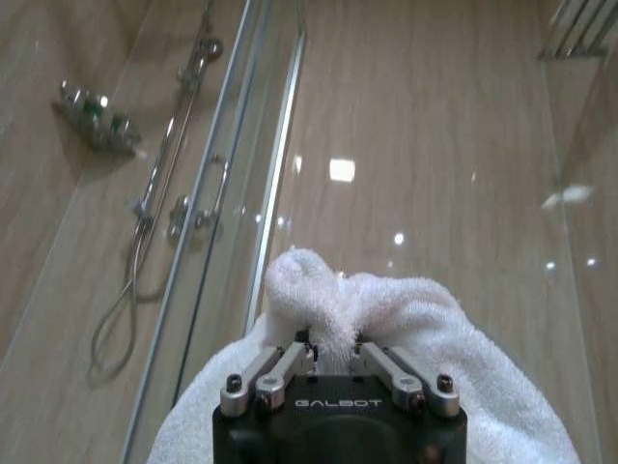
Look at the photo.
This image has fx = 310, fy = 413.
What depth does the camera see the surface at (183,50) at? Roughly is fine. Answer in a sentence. The surface at (183,50) lies at roughly 1.6 m from the camera.
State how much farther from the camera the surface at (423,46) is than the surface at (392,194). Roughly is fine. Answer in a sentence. The depth of the surface at (423,46) exceeds that of the surface at (392,194) by 0.2 m.
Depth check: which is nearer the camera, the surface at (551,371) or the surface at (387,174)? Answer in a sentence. Depth-wise, of the surface at (551,371) and the surface at (387,174), the nearer is the surface at (551,371).
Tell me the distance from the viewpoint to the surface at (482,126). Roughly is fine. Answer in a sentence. From the look of it, the surface at (482,126) is 1.3 m from the camera.
